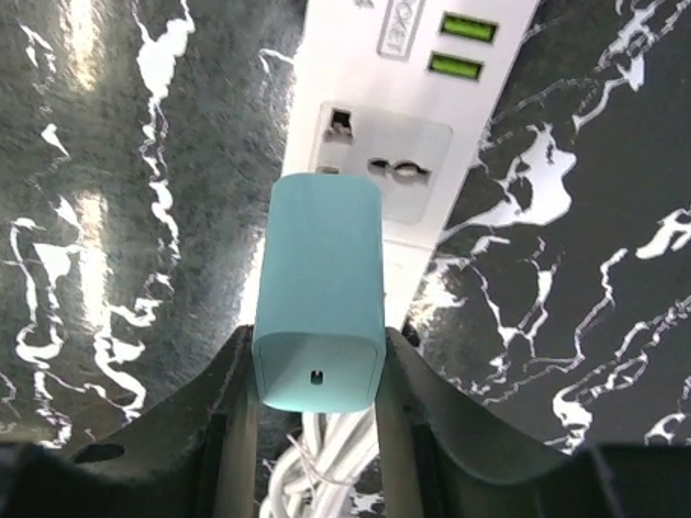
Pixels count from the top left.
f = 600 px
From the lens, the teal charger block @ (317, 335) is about 11.9 cm away.
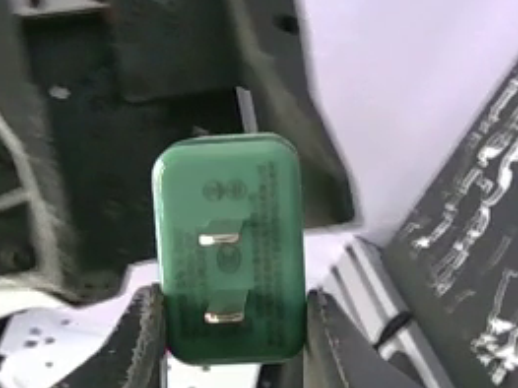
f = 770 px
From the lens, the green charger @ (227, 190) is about 13.5 cm away.
